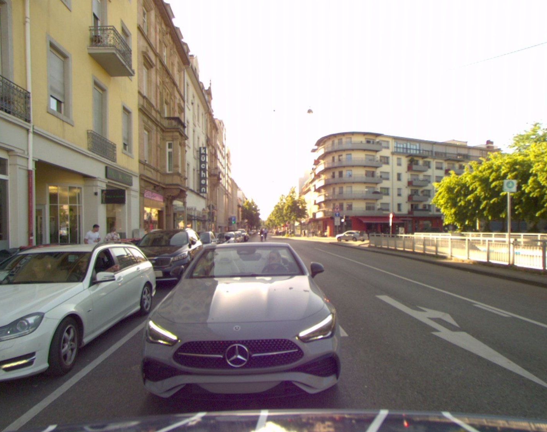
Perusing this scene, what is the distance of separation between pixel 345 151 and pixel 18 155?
187ft

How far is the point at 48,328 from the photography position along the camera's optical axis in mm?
3665

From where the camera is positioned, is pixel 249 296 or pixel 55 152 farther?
pixel 55 152

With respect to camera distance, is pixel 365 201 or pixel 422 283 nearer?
pixel 422 283

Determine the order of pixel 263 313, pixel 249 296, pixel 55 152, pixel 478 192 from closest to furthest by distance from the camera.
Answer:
pixel 263 313
pixel 249 296
pixel 55 152
pixel 478 192

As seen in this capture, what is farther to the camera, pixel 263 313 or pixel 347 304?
pixel 347 304

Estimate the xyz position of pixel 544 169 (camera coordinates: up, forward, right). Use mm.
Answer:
(3093, 24776, 18424)

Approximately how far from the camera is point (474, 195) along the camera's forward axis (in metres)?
30.5

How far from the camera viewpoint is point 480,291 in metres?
9.39

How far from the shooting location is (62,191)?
15.4 metres

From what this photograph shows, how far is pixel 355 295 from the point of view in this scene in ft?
28.6

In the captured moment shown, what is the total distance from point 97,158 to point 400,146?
61.0 metres

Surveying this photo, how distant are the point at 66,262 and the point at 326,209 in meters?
59.6

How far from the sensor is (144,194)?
19.6 metres

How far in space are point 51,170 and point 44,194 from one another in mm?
957

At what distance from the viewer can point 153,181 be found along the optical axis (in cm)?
2087

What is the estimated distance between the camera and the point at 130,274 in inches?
247

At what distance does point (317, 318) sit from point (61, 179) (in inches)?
526

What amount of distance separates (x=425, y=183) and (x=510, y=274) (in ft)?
193

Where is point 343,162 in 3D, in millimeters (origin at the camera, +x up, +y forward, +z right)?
(8922, 61138, 11806)

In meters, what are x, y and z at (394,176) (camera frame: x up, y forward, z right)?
(6.95, 65.21, 21.87)

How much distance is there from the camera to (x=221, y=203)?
5746 cm

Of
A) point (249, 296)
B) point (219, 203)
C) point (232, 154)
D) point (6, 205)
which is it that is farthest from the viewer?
point (232, 154)
